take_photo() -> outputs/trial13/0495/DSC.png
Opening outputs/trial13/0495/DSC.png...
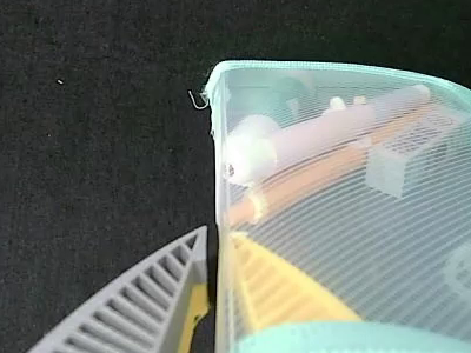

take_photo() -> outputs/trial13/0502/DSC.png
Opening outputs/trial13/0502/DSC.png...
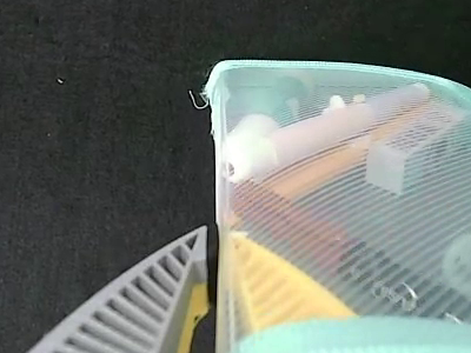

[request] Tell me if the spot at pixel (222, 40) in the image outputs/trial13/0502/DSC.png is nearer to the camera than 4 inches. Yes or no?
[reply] No.
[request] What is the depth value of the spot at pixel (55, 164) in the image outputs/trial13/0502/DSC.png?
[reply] Around 9.6 inches.
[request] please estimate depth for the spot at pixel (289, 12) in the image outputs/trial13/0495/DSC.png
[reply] Estimated at 9.0 inches.
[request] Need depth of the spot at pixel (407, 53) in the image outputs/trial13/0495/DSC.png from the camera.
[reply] Close to 9.2 inches.
